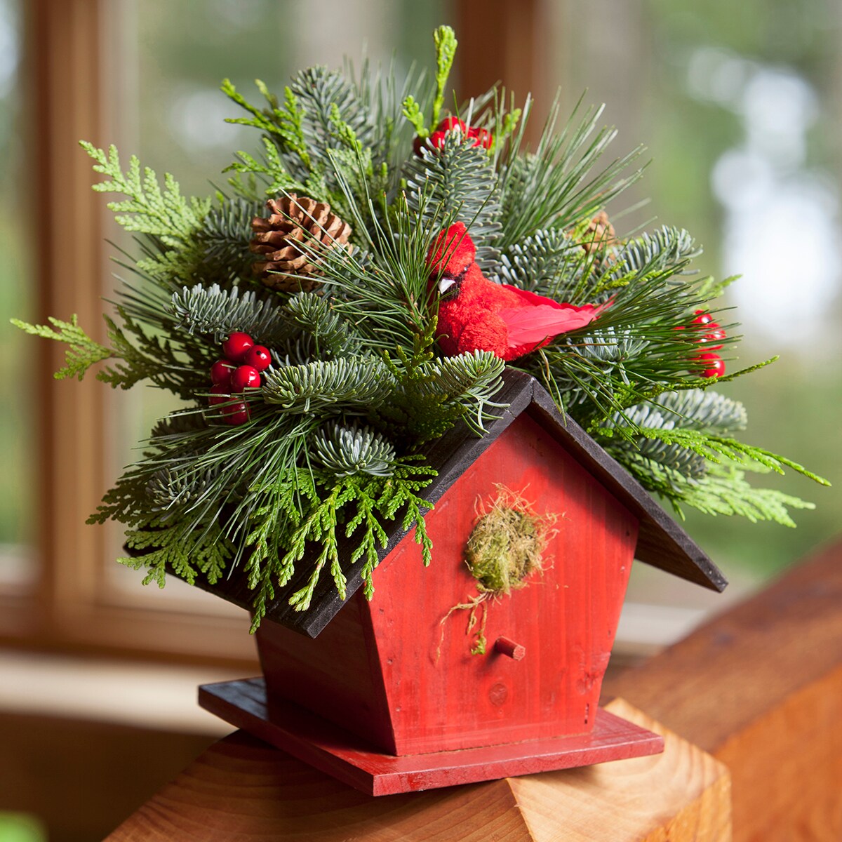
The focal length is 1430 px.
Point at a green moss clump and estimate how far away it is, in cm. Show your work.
Pixel: (506, 544)
Edges: (488, 593), (523, 499)
Size in the image = √((523 − 488)² + (593 − 499)²) = 100 px
Real size ≈ 4.5 cm
Depth = focal length × real size / size in the image = 1430 × 4.5 / 100 = 64.3 cm
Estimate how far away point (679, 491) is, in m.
0.690
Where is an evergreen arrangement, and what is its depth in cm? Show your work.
Pixel: (363, 328)
Edges: (57, 375), (723, 286)
Size in the image = √((723 − 57)² + (375 − 286)²) = 672 px
Real size ≈ 30.0 cm
Depth = focal length × real size / size in the image = 1430 × 30.0 / 672 = 63.8 cm
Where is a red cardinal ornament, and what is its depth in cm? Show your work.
Pixel: (492, 304)
Edges: (426, 264), (556, 335)
Size in the image = √((556 − 426)² + (335 − 264)²) = 148 px
Real size ≈ 6.5 cm
Depth = focal length × real size / size in the image = 1430 × 6.5 / 148 = 62.8 cm
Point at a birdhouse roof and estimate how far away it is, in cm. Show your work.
Pixel: (458, 457)
Edges: (197, 584), (635, 483)
Size in the image = √((635 − 197)² + (584 − 483)²) = 449 px
Real size ≈ 20.0 cm
Depth = focal length × real size / size in the image = 1430 × 20.0 / 449 = 63.7 cm
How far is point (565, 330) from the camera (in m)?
0.629
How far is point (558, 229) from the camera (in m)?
0.670
